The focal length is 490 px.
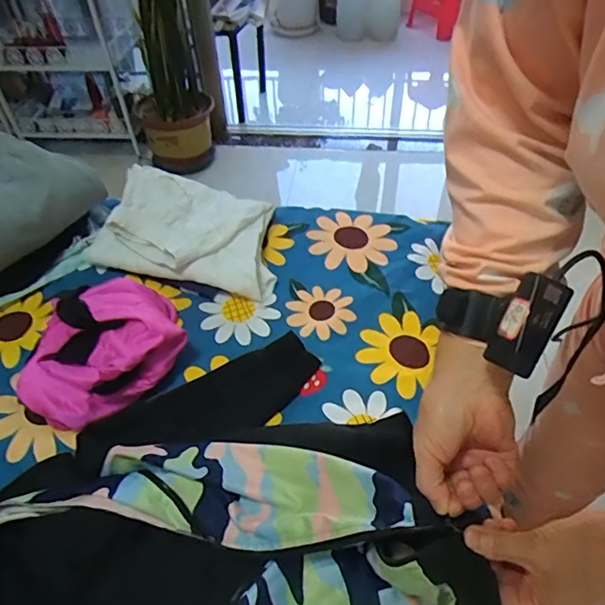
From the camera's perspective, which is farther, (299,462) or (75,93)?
(75,93)

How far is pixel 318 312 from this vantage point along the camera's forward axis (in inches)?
30.77

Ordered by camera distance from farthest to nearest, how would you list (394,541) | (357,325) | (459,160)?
(357,325), (394,541), (459,160)

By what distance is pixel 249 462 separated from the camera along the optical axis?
1.813 feet

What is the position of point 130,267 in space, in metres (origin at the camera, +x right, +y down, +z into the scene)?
(-0.295, -0.060, 0.845)

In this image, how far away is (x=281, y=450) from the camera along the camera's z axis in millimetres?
553

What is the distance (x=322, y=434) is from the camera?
58.6 cm

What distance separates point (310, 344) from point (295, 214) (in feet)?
1.075

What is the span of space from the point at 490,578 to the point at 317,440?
22.0cm

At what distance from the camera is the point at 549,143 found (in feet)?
1.089

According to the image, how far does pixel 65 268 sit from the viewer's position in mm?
885

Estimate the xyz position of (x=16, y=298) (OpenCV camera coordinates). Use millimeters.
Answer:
(-480, -6, 828)

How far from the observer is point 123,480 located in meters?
0.539

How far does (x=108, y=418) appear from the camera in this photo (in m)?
0.642

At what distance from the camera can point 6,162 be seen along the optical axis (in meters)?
0.815

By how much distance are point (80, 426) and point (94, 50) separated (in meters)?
1.941

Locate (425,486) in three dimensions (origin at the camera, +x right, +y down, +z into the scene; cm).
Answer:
(9.7, 14.5, 39.0)

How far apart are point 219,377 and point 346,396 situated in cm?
17.9

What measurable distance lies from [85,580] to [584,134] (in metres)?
0.583

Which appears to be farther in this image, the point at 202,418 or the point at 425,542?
the point at 202,418

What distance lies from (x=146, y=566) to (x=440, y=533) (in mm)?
319

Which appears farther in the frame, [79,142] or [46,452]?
[79,142]

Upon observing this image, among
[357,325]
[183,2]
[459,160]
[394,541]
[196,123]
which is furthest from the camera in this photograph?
[196,123]
